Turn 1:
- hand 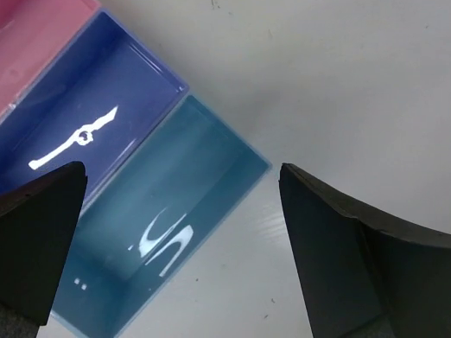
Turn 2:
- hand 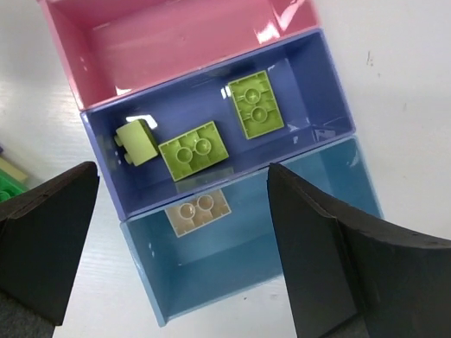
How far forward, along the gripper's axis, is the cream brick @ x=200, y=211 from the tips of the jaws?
4.1 cm

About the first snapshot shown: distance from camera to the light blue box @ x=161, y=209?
28.8 cm

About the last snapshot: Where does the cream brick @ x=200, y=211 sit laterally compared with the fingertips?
Right by 1.0 cm

